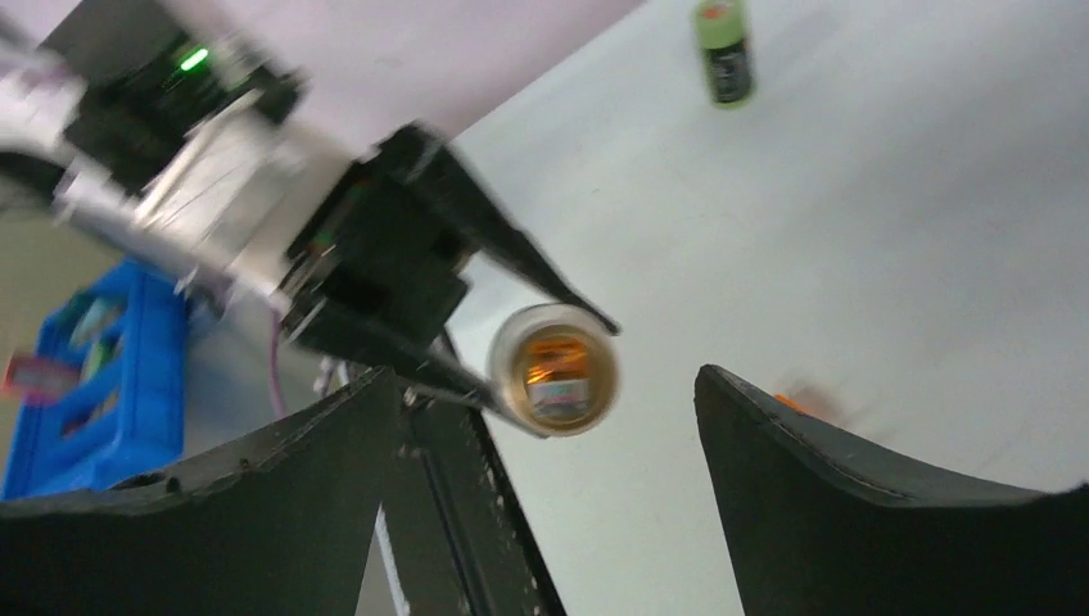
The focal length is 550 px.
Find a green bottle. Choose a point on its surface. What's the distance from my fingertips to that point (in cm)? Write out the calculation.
Where the fingertips would meet: at (547, 374), depth ≈ 14.9 cm
Green bottle: at (715, 50), depth ≈ 54.5 cm
Forward = object depth − fingertip depth = 54.5 − 14.9 = 39.6 cm
Right of the fingertips ≈ 16.6 cm
Down from the fingertips ≈ -27.5 cm
Distance = √(forward² + right² + down²) = √(39.6² + 16.6² + (-27.5)²) = 51.0 cm
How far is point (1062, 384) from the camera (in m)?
0.37
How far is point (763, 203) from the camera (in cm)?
53.1
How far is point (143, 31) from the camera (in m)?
0.19
